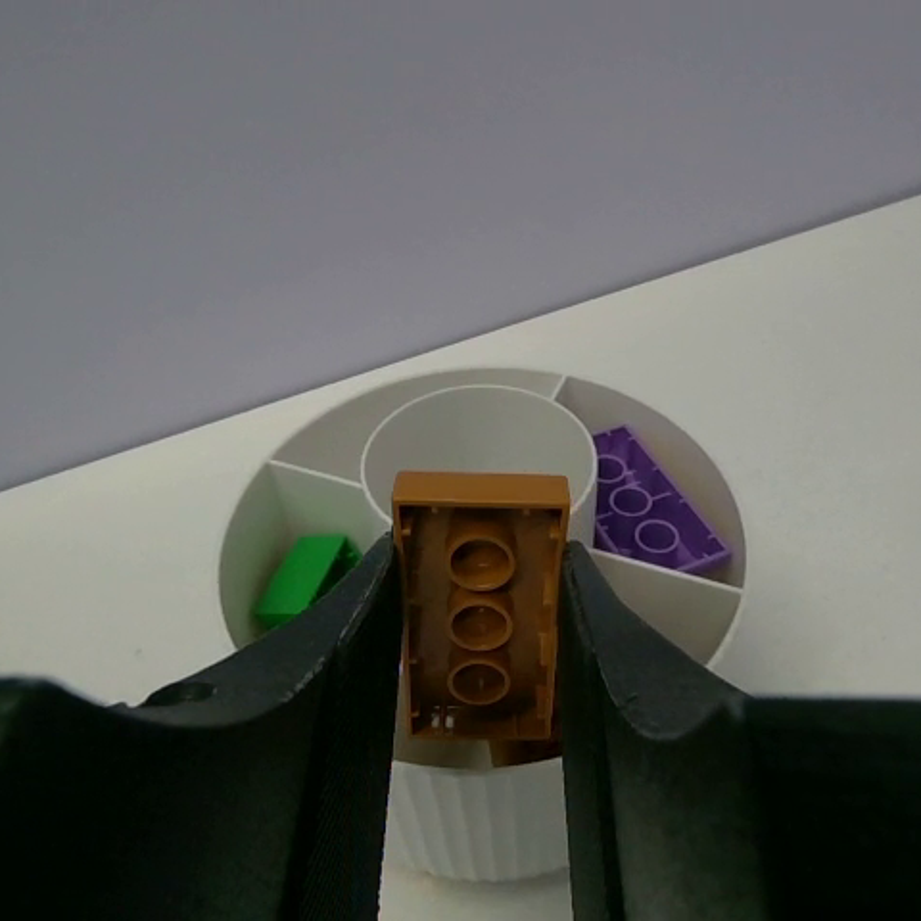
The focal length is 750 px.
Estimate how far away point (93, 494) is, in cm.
35.8
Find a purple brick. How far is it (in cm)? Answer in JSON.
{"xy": [651, 522], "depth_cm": 22.9}
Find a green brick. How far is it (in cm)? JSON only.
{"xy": [317, 561], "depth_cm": 23.4}
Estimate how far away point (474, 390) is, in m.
0.218
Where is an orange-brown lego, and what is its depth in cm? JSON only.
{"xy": [480, 538], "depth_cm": 13.3}
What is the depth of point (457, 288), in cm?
42.9
